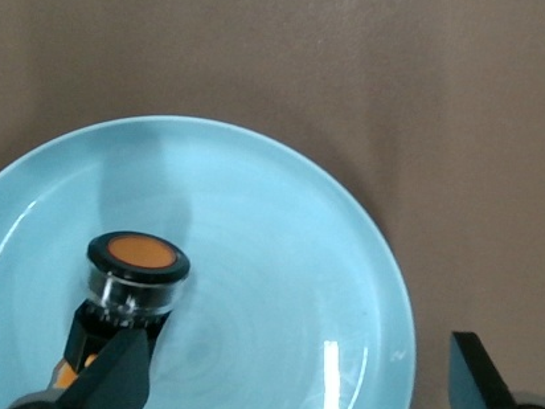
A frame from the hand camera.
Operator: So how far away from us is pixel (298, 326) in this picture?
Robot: 21.4 cm
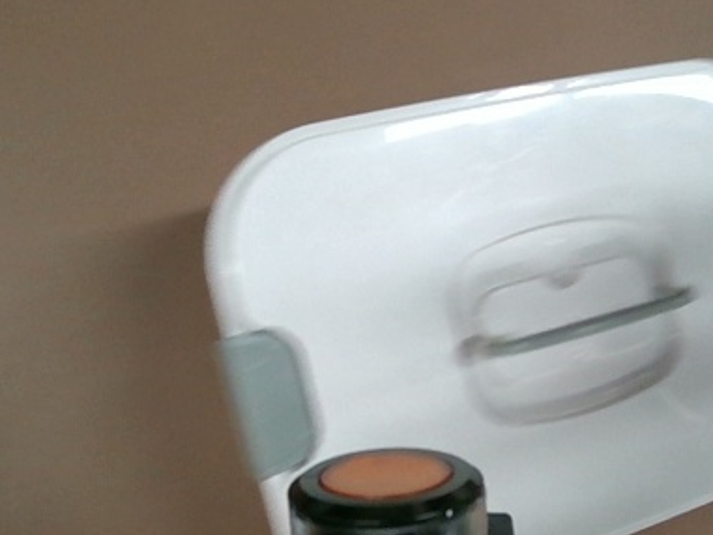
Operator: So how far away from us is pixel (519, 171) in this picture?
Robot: 35.6 cm
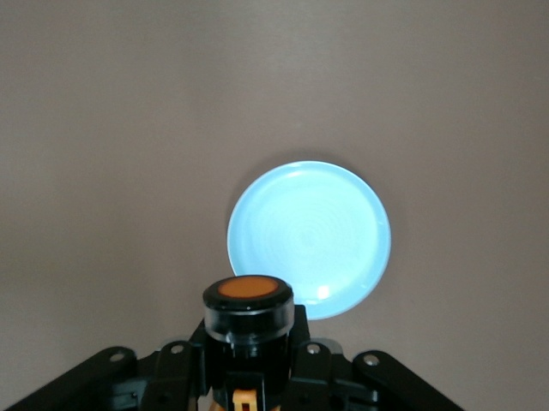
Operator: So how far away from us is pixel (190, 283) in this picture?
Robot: 40.6 cm
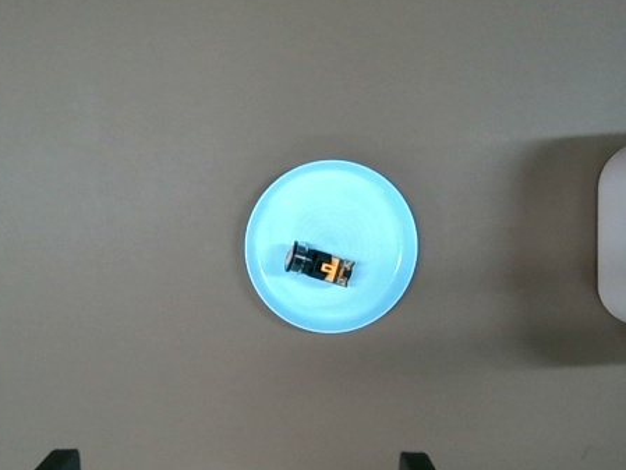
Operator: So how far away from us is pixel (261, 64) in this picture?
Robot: 59.4 cm
